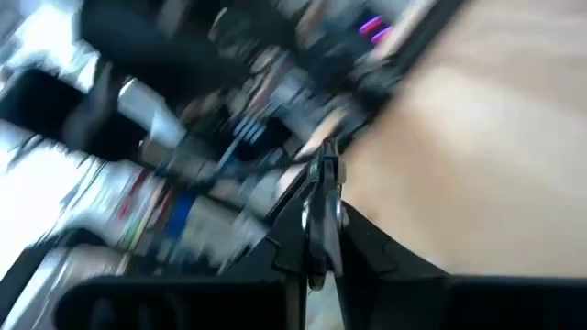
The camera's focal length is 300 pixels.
Query: nearer the camera? the spot at <473, 71> or the spot at <528, 161>
Use a full sentence.
Result: Measured from the camera, the closer of the spot at <473, 71> and the spot at <528, 161> is the spot at <528, 161>.
Query: From the spot at <528, 161>, how far is the spot at <422, 216>? Use a full sentence.
Result: The spot at <528, 161> and the spot at <422, 216> are 13.0 cm apart.
Query: I need to know which of the spot at <532, 199> and the spot at <460, 101> is farther from the camera. Use a full sentence.
Result: Between the spot at <532, 199> and the spot at <460, 101>, the one lying at greater depth is the spot at <460, 101>.
Query: Let me know the depth of the spot at <422, 216>. Use a full sentence.
Result: The spot at <422, 216> has a depth from the camera of 38.2 cm.
Query: Report the point-to-point distance between the spot at <473, 71> and the spot at <460, 101>. Use a full sentence.
Result: The distance separating the spot at <473, 71> and the spot at <460, 101> is roughly 5.0 cm.
Query: How much distance lies between the spot at <490, 258> and the spot at <532, 199>, point to point? Use a full sentence.
Result: The Euclidean distance from the spot at <490, 258> to the spot at <532, 199> measures 6.9 cm.
